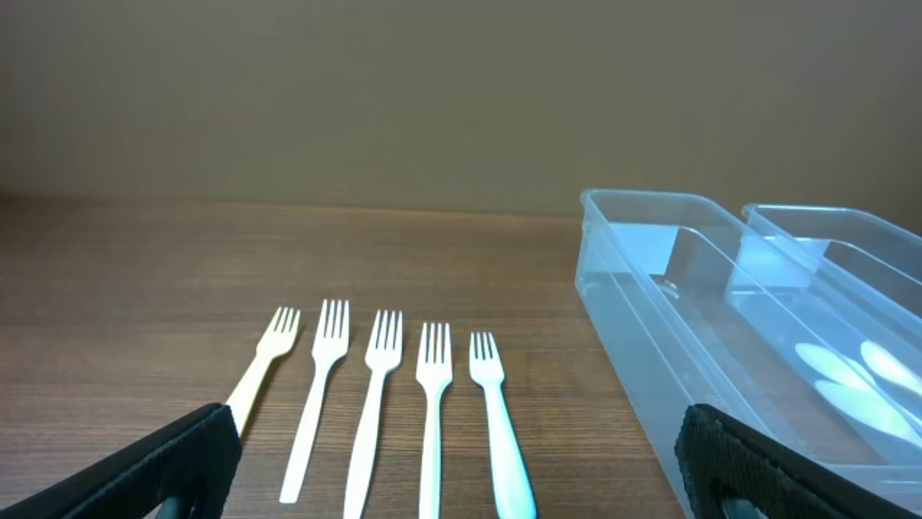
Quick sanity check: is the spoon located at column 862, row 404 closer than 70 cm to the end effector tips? yes
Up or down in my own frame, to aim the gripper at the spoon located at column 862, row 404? down
